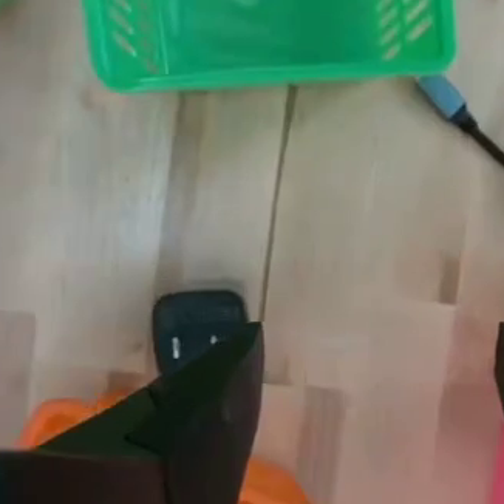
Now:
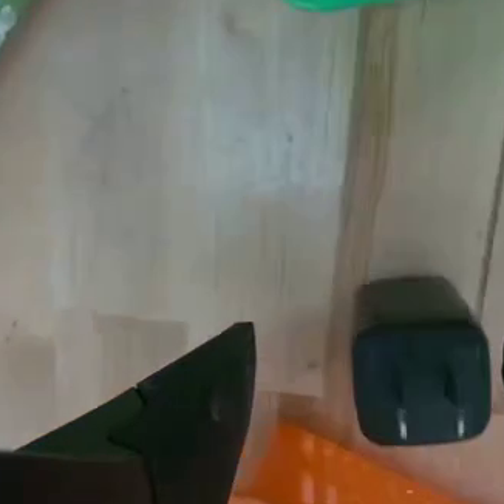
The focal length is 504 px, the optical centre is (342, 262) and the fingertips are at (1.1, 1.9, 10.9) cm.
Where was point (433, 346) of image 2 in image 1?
[205, 307]
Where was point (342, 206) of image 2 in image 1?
[162, 227]
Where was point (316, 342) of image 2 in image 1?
[140, 330]
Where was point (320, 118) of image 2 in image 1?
[148, 165]
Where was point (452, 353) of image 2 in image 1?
[219, 312]
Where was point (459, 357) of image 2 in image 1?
[224, 313]
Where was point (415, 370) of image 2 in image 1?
[194, 323]
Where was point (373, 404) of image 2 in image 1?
[163, 348]
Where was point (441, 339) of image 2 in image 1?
[211, 301]
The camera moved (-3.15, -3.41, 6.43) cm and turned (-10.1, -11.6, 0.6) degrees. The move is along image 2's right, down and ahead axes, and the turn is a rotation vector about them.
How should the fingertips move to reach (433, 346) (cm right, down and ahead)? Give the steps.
Same point in image 1: (205, 307)
Lens distortion: small
With the camera's turn undone = (205, 307) rotated by (10.1, 11.6, -0.6) degrees = (310, 218)
Disparity in y = 218 - 346 = -128 px
Pixels from centre = 218 - 262 = -44 px
Depth = (focal length * move down - pixels from centre * move ahead) / disparity = (504 * (-3.41) - (-44) * 6.43) / (-128) = (-1718.64 - (-282.92)) / (-128) = -1435.72 / (-128) = 11.2 cm
Right of the camera = (x - centre x) * depth / focal length = (433 - 342) * 11.2 / 504 = 2.0 cm
Down from the camera = (y - centre y) * depth / focal length = (346 - 262) * 11.2 / 504 = 1.9 cm
Offset = (right, down, depth) - fingertips = (2.0, 1.9, 11.2) - (1.1, 1.9, 10.9) = (0.9, 0.0, 0.3) cm
Is that point where the fingertips would close? yes
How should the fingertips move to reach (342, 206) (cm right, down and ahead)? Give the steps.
Same point in image 1: (162, 227)
Lens distortion: small
With the camera's turn undone = (162, 227) rotated by (10.1, 11.6, -0.6) degrees = (267, 141)
Disparity in x = 267 - 342 = -75 px
Pixels from centre = 267 - 342 = -75 px
Depth = (focal length * move right - pixels from centre * move ahead) / disparity = (504 * (-3.15) - (-75) * 6.43) / (-75) = (-1587.6 - (-482.25)) / (-75) = -1105.35 / (-75) = 14.7 cm
Right of the camera = (x - centre x) * depth / focal length = (342 - 342) * 14.7 / 504 = 0.0 cm
Down from the camera = (y - centre y) * depth / focal length = (206 - 262) * 14.7 / 504 = -1.6 cm
Offset = (right, down, depth) - fingertips = (0.0, -1.6, 14.7) - (1.1, 1.9, 10.9) = (-1.1, -3.5, 3.8) cm
Is that point where the fingertips would close? no
